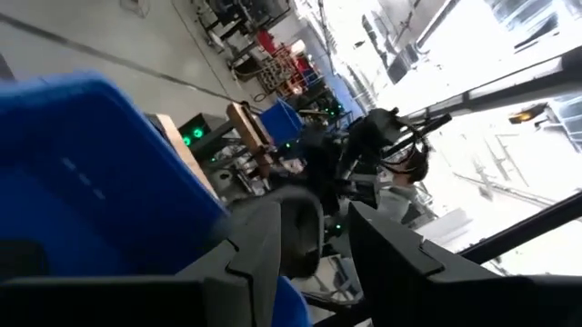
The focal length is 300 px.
**Question:** What's the camera's distance to pixel (75, 55)?
(A) 6.9 ft
(B) 13.3 ft
(C) 3.6 ft
(D) 1.9 ft
**Answer:** (A)

**Question:** In this image, which is closer: pixel (273, 131) or pixel (63, 90)?
(A) pixel (273, 131)
(B) pixel (63, 90)
**Answer:** (B)

**Question:** I'd like to know the distance between pixel (273, 131) and pixel (80, 19).
(A) 1.3 ft
(B) 6.2 ft
(C) 13.5 ft
(D) 2.9 ft
**Answer:** (B)

**Question:** As seen in the photo, which lies farther from the camera: pixel (237, 177) or pixel (201, 123)?
(A) pixel (237, 177)
(B) pixel (201, 123)
**Answer:** (A)

**Question:** What's the camera depth reading for pixel (80, 19)?
(A) 7.9 ft
(B) 15.6 ft
(C) 4.0 ft
**Answer:** (A)

